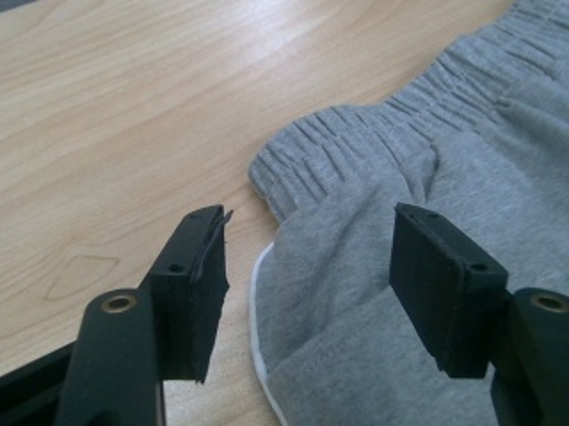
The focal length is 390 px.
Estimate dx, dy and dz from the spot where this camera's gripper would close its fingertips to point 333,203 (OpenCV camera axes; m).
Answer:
(0.015, -0.012, 0.051)

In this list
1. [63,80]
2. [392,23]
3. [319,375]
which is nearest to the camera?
[319,375]

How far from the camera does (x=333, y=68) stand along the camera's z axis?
0.22 metres

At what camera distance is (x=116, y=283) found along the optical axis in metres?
0.15

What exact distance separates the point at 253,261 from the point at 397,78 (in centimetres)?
13.4

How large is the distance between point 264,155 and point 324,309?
79 mm

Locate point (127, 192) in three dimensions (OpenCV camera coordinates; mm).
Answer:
(-72, -9, 174)

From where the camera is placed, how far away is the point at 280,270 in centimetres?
15.0

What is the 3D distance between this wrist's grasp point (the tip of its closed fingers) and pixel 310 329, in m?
0.04

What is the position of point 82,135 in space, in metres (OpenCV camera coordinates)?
(-0.100, -0.038, 0.187)

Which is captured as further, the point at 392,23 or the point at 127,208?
the point at 392,23

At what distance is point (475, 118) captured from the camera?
194mm

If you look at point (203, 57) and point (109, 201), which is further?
point (203, 57)

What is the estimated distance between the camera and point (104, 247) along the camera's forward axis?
161mm

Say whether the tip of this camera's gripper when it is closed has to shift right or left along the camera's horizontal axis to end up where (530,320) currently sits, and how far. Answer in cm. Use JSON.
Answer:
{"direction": "right", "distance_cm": 3.3}

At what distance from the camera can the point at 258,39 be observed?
0.741ft

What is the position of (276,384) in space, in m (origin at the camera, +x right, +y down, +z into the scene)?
(-0.003, 0.054, 0.122)

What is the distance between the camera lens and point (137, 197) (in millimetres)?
173

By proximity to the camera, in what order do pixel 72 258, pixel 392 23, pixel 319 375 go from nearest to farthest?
1. pixel 319 375
2. pixel 72 258
3. pixel 392 23

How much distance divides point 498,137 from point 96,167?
0.630 feet

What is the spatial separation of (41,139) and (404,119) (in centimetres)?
18.1

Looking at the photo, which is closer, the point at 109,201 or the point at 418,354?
the point at 418,354

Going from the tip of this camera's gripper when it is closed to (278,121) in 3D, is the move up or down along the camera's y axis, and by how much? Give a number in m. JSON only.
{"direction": "up", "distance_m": 0.054}

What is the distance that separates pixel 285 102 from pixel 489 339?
0.525 feet

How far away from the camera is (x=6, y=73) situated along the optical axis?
20.4 centimetres

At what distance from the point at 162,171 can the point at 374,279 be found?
0.353 ft

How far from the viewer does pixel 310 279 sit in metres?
0.15
